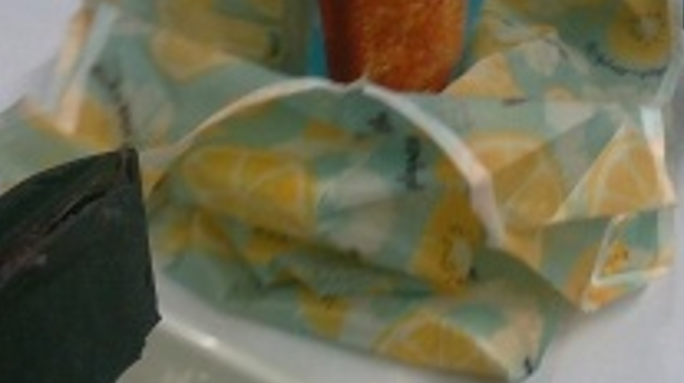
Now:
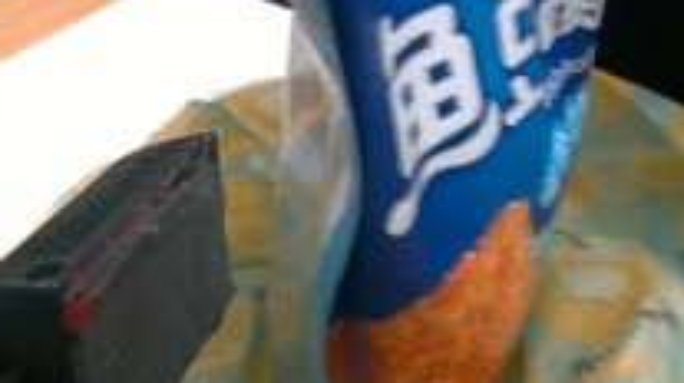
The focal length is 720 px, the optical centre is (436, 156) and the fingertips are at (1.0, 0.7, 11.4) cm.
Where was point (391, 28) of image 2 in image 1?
out of view
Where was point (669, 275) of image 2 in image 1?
[576, 55]
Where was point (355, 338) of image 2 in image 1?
out of view
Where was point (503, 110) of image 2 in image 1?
out of view
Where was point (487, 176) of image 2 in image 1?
out of view
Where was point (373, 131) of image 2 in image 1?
out of view
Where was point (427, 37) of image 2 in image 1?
out of view
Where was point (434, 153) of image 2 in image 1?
out of view
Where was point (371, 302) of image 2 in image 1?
out of view
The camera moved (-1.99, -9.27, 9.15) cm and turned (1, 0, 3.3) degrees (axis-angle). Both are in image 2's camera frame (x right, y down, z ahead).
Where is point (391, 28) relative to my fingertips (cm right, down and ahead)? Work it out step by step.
Match in image 1: out of view, so can't triangulate
Estimated depth ≈ 12.1 cm
Right of the camera = (x − centre x) × depth / focal length = (391 − 436) × 12.1 / 720 = -0.8 cm
Down from the camera = (y − centre y) × depth / focal length = (28 − 156) × 12.1 / 720 = -2.2 cm
Offset = (right, down, depth) − fingertips = (-0.8, -2.2, 12.1) − (1.0, 0.7, 11.4) = (-1.8, -2.9, 0.7) cm
Between the fingers? no
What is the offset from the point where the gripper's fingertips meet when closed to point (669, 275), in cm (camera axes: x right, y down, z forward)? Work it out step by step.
Match in image 1: (576, 55)
Lens distortion: small
Without the rotation = (576, 55) rotated by (-1, 0, -3.3) degrees = (570, 60)
Shift in y = 60 − 275 = -215 px
Pixels from centre = 60 − 156 = -96 px
Depth = (focal length × move down − pixels from centre × move ahead) / shift = (720 × (-9.27) − (-96) × 9.15) / (-215) = (-6674.4 − (-878.4)) / (-215) = -5796 / (-215) = 27.0 cm
Right of the camera = (x − centre x) × depth / focal length = (669 − 436) × 27.0 / 720 = 8.7 cm
Down from the camera = (y − centre y) × depth / focal length = (275 − 156) × 27.0 / 720 = 4.5 cm
Offset = (right, down, depth) − fingertips = (8.7, 4.5, 27.0) − (1.0, 0.7, 11.4) = (7.7, 3.8, 15.6) cm
Between the fingers? no
